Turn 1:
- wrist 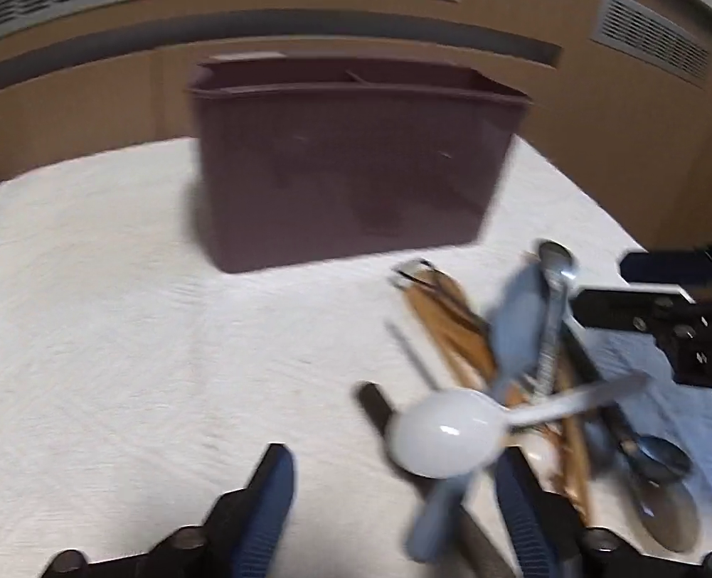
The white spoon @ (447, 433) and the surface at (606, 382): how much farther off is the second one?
2.4cm
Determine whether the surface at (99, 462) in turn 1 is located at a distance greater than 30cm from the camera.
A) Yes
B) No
B)
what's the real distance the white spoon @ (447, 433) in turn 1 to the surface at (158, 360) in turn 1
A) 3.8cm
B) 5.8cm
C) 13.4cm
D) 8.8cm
C)
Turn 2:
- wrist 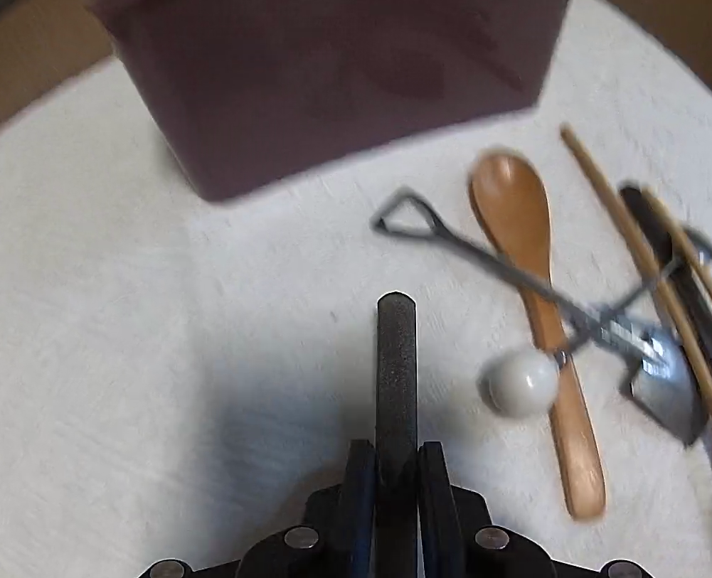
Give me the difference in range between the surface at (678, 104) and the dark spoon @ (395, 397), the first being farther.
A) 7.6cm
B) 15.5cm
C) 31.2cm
A)
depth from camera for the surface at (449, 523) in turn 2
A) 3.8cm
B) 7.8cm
B)
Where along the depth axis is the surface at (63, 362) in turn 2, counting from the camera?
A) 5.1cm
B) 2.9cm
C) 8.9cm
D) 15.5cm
D)
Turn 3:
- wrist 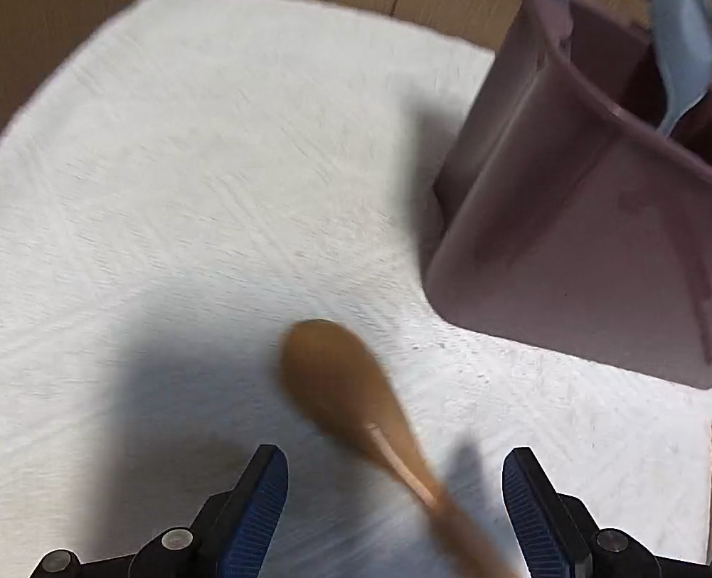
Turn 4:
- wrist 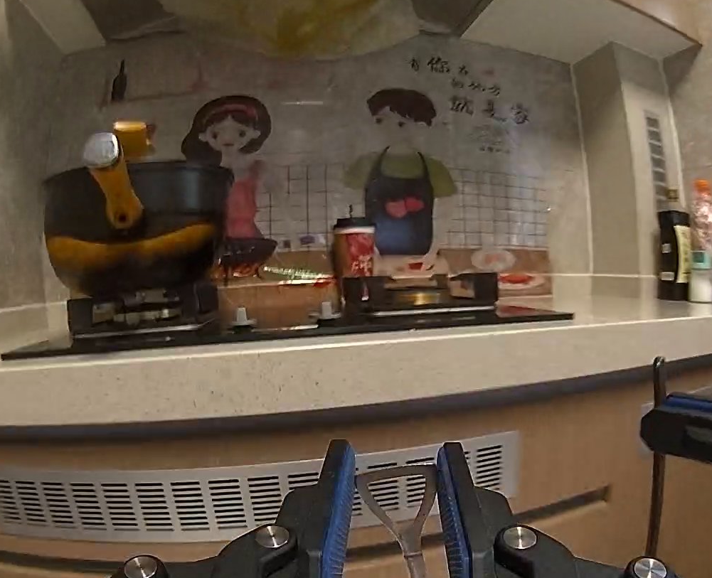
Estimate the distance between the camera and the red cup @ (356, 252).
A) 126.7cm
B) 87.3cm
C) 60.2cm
B)
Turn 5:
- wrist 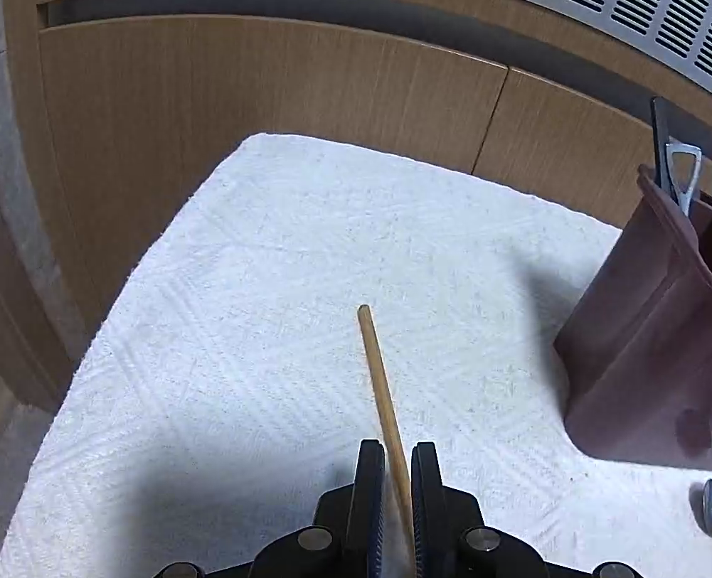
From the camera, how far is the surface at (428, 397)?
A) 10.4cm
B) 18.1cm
B)
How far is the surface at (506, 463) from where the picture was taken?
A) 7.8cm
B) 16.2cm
B)
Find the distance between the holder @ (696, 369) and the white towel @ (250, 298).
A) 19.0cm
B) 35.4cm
A)
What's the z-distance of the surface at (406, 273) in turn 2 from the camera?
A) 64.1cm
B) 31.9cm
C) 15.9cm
C)
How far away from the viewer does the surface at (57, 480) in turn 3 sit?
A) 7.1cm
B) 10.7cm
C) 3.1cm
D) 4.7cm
B)
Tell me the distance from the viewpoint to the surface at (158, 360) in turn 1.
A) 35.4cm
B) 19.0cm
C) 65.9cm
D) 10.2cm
B)
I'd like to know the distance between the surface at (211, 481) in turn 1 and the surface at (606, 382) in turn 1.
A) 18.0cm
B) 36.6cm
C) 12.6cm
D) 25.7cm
A)
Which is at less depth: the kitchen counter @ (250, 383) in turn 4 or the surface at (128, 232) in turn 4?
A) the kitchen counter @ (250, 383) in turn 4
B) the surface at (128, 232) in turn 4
A)
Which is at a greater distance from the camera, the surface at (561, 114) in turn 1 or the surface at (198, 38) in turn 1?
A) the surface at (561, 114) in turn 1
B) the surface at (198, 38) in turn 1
A)
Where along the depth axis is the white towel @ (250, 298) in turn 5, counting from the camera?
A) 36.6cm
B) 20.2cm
B)
